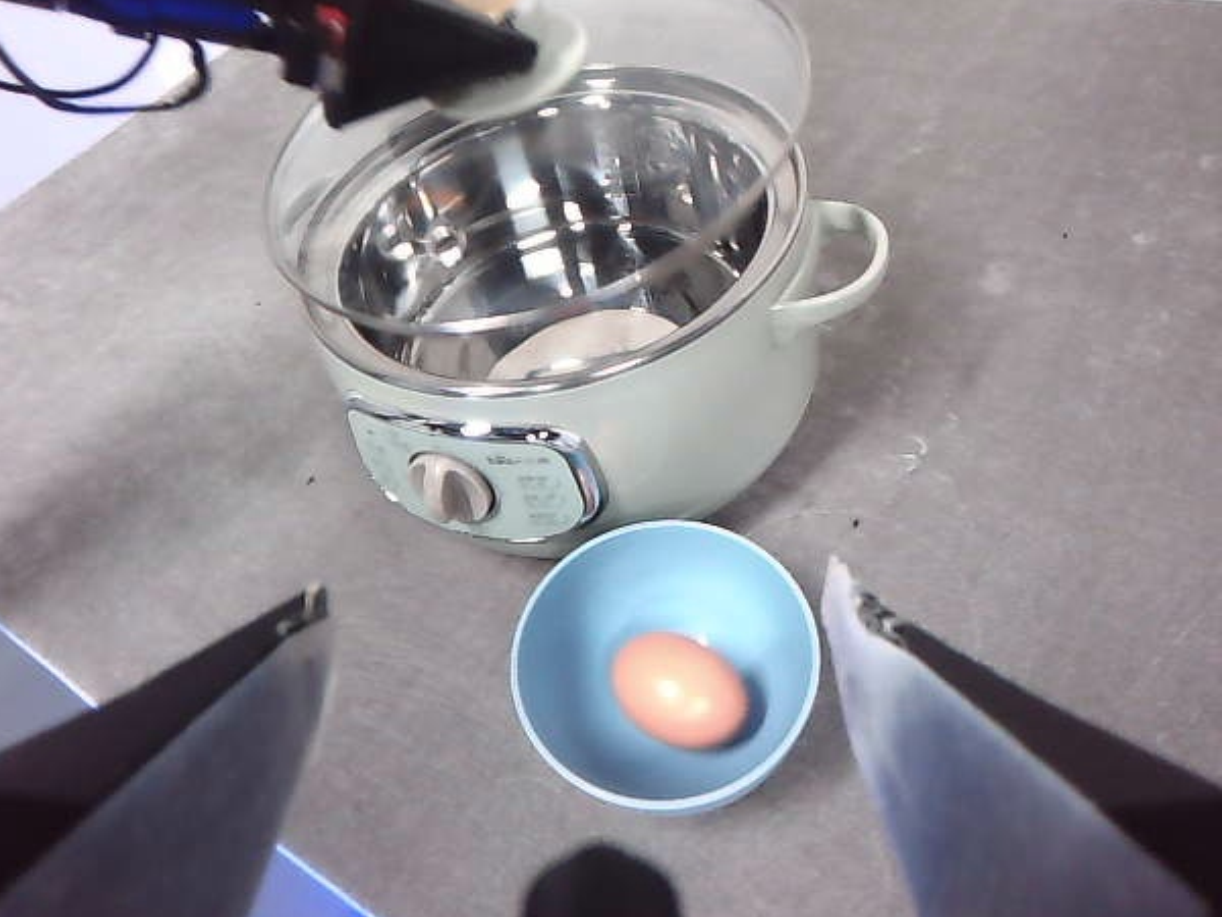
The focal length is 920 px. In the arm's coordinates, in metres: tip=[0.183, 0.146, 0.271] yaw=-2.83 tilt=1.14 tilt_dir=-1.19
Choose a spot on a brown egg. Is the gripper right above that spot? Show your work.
Brown egg: at (683, 687)
Spot straight below the gripper: below the picture
Gap right in the picture ~ 0.008 m
Gap up in the picture ~ 0.103 m
Picture right, in the arm's axes = (cos(yaw), sin(yaw)) = (cos(-2.83), sin(-2.83)) = (-0.952, -0.307)
Picture up, in the arm's axes = (-sin(yaw), cos(yaw)) = (0.307, -0.952)
Move = gap right * picture right + gap up * picture up = 0.008 * (-0.952, -0.307) + 0.103 * (0.307, -0.952) = (0.024, -0.101) m
Target = tip + move = (0.183, 0.146) + (0.024, -0.101) = (0.207, 0.045) m
Distance to move = sqrt(0.024**2 + (-0.101)**2) = 0.104 m
Lined up (within 0.02 m)? 0.104 >= 0.02, so no
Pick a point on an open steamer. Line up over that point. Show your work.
Open steamer: at (713, 426)
Spot straight below the gripper: below the picture
Gap right in the picture ~ 0.030 m
Gap up in the picture ~ 0.194 m
Picture right, in the arm's axes = (cos(yaw), sin(yaw)) = (cos(-2.83), sin(-2.83)) = (-0.952, -0.307)
Picture up, in the arm's axes = (-sin(yaw), cos(yaw)) = (0.307, -0.952)
Move = gap right * picture right + gap up * picture up = 0.030 * (-0.952, -0.307) + 0.194 * (0.307, -0.952) = (0.031, -0.194) m
Target = tip + move = (0.183, 0.146) + (0.031, -0.194) = (0.214, -0.048) m
Distance to move = sqrt(0.031**2 + (-0.194)**2) = 0.196 m
Lined up already (within 0.02 m)? 0.196 >= 0.02, so no
